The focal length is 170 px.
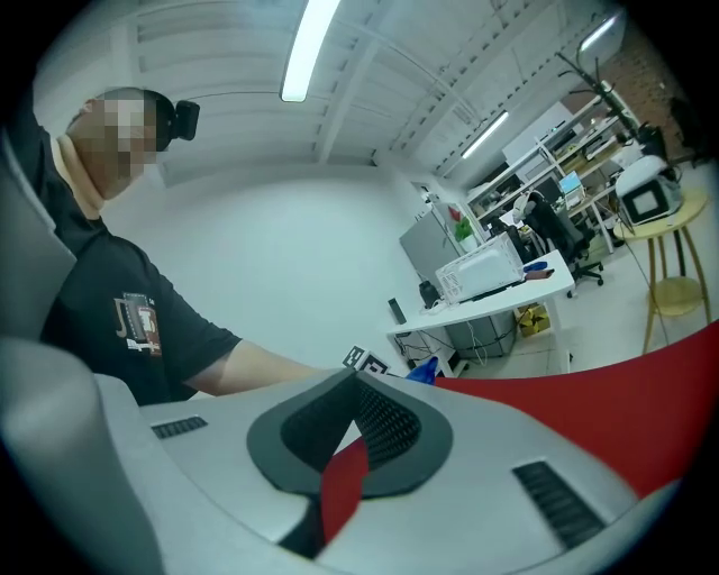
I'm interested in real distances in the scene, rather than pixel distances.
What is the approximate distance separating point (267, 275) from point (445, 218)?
1.548m

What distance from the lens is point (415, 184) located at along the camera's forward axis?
80.55 inches

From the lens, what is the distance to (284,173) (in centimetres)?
153.3

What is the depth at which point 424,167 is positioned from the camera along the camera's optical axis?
245.9 centimetres

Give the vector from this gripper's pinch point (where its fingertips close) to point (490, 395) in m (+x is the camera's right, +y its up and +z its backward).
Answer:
(0.332, -0.216, -0.198)

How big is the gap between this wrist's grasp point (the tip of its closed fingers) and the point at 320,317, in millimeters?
1157

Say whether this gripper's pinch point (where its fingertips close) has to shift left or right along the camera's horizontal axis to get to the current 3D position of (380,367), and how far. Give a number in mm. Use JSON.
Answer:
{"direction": "right", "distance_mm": 57}

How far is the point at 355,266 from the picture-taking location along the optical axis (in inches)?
58.65

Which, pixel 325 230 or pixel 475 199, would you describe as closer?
pixel 325 230

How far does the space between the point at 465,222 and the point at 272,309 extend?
54.97 inches

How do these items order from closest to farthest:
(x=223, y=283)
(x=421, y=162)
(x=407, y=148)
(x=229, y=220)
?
(x=223, y=283)
(x=229, y=220)
(x=407, y=148)
(x=421, y=162)

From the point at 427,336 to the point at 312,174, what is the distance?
6.674ft

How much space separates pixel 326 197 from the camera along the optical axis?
1.634 m

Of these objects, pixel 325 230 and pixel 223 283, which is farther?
pixel 325 230

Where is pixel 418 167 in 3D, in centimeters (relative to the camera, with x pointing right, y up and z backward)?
(100.7, 192.4, -235.3)

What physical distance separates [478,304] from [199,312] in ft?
5.665

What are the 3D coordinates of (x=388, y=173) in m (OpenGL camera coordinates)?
(0.444, 1.588, -2.125)

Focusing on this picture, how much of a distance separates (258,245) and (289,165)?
3.624 feet

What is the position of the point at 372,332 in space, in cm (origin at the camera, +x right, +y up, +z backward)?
(12.7, -38.7, -134.3)

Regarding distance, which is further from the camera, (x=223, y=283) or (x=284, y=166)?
(x=284, y=166)

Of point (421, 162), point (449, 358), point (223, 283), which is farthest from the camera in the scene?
point (421, 162)

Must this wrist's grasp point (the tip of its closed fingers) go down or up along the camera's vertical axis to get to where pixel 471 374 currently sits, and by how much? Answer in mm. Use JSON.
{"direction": "down", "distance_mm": 781}

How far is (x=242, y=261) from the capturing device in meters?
1.111

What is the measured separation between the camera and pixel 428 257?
158.9cm

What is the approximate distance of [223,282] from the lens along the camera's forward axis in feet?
3.309

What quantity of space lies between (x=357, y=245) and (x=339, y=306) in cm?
62.1

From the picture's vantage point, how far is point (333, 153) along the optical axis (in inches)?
75.07
